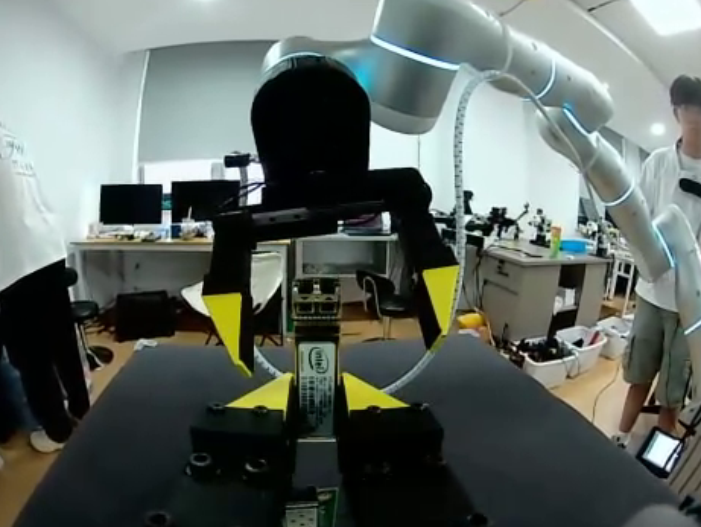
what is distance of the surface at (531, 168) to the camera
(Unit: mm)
3201 millimetres from the camera.
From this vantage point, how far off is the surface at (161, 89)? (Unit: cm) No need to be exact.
Its depth is about 245 centimetres.
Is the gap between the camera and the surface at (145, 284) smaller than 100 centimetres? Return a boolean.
False
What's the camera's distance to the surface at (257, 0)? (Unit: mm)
That's 1763 millimetres.
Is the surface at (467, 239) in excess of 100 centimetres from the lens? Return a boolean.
True
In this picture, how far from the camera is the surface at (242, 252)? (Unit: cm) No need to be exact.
Around 17 centimetres.
